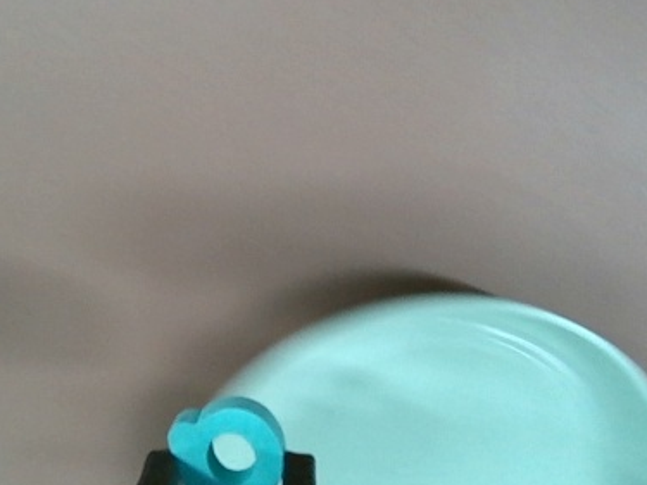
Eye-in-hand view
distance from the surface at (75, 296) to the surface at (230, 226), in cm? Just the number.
6
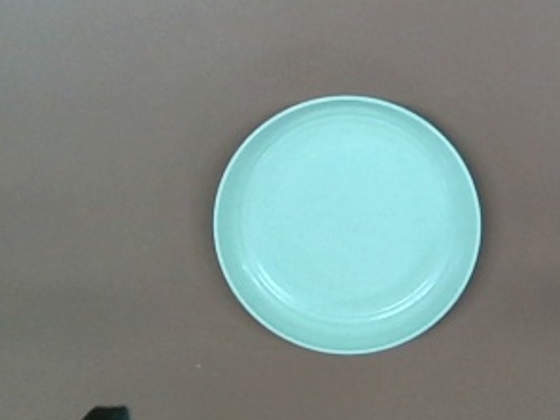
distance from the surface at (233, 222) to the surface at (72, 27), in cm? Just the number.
19
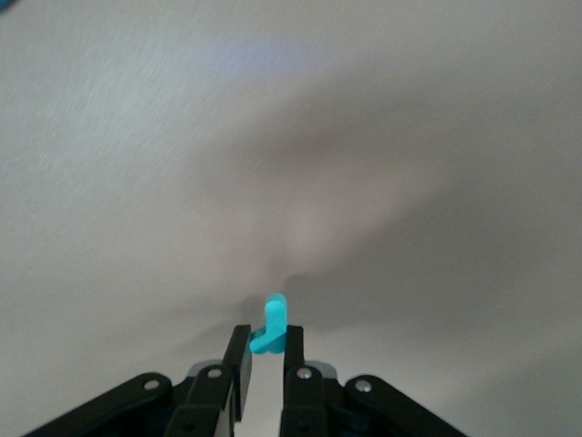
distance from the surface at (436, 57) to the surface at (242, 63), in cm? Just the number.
8
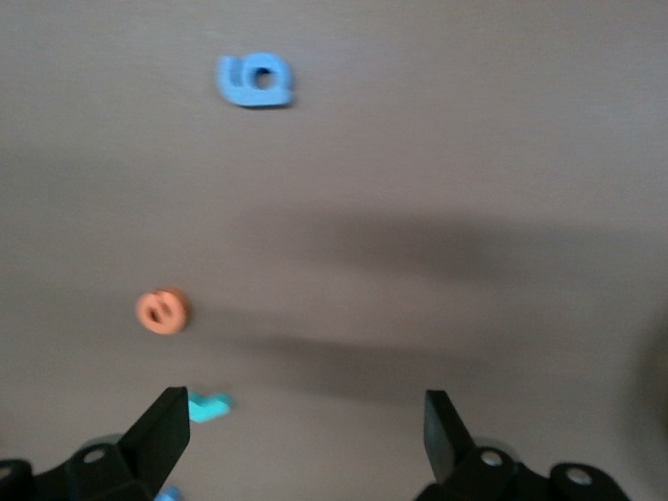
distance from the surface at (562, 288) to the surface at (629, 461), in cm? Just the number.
13
